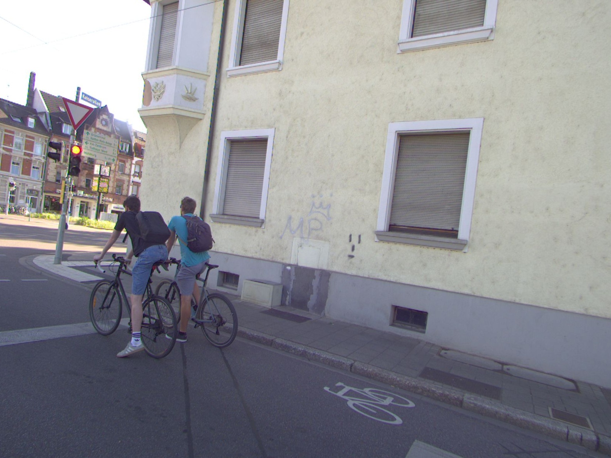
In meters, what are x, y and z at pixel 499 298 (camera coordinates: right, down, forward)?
(2.99, 1.03, 5.95)

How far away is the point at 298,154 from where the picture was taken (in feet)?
25.6

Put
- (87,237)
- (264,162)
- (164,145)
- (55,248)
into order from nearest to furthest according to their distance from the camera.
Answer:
1. (264,162)
2. (164,145)
3. (55,248)
4. (87,237)

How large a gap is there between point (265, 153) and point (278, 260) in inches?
92.9

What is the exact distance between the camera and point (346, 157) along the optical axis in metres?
7.31

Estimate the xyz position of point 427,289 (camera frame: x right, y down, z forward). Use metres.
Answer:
(2.03, 0.98, 6.37)

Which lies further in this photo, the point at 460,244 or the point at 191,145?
the point at 191,145

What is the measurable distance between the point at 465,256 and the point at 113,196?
66.7 m

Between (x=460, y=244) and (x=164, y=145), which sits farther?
(x=164, y=145)

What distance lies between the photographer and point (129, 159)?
64637mm

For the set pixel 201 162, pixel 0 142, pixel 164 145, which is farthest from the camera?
pixel 0 142

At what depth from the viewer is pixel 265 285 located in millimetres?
7395

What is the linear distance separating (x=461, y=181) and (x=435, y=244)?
112 cm

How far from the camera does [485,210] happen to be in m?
6.13

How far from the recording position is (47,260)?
34.0ft

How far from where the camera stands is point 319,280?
732cm

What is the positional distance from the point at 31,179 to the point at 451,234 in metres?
61.0

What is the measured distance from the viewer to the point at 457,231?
646cm

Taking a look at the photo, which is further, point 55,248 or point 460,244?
point 55,248

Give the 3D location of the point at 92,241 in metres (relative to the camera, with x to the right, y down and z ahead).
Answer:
(-11.23, 0.60, 19.28)

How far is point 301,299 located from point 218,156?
3.88 metres

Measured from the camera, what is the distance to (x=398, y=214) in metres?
6.92

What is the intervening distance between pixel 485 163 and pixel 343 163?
2.43 m
